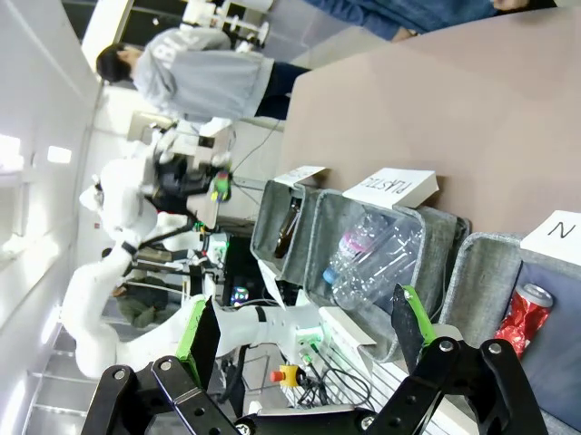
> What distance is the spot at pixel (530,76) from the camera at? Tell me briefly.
I'd say 34 cm.
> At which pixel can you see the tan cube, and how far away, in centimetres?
The camera can't see the tan cube from here.
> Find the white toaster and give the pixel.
There isn't a white toaster in this view.
